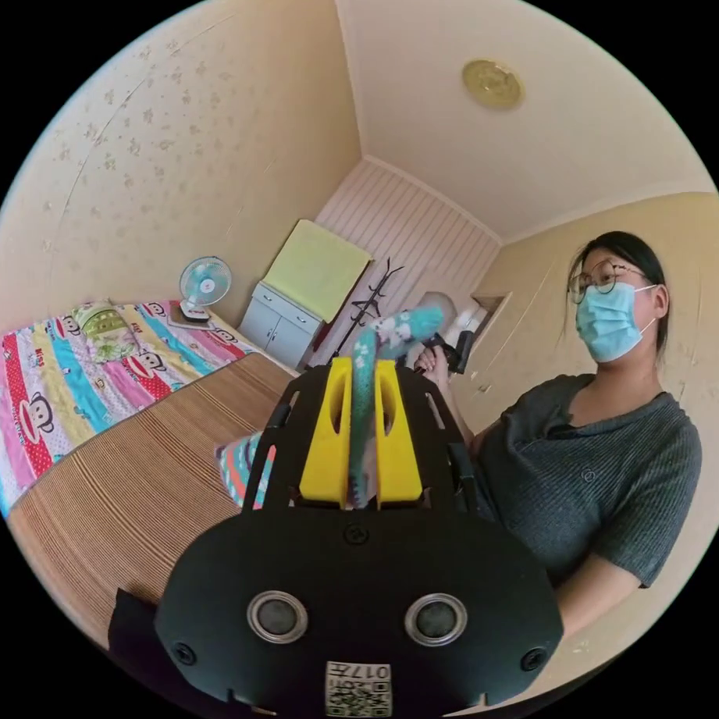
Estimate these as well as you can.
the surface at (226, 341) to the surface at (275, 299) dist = 1.24m
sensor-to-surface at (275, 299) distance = 2.55m
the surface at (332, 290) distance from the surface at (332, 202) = 1.52m
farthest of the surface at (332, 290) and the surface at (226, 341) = The surface at (332, 290)
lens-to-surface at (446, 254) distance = 2.76m
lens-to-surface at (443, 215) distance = 2.66m
